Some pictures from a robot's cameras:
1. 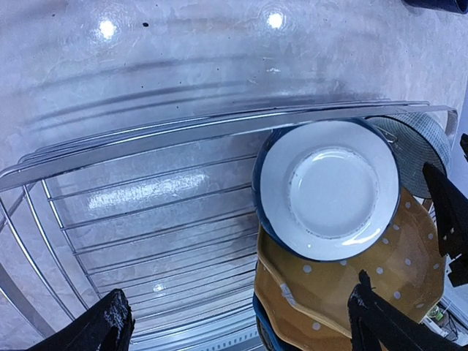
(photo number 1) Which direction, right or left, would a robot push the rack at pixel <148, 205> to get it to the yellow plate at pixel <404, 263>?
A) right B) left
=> A)
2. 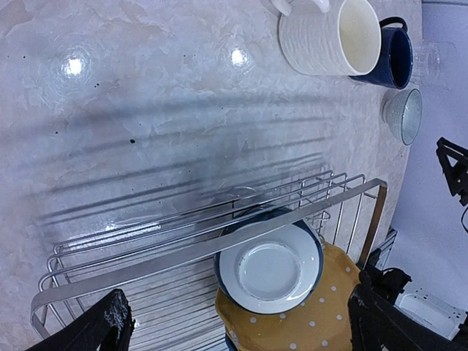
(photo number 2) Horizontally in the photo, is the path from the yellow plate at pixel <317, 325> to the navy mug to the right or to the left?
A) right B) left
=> A)
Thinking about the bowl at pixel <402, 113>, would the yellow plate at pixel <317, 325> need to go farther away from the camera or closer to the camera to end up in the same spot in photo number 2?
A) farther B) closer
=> A)
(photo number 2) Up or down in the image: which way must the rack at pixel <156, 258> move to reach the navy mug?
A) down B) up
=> B)
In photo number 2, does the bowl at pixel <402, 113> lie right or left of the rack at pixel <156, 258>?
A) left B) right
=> B)
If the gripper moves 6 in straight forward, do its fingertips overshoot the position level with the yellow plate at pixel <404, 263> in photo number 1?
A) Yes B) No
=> A)
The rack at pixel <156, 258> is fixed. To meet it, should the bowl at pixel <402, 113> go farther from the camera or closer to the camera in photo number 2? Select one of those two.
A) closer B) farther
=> A)
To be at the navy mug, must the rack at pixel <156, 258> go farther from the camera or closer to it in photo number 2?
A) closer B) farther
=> B)
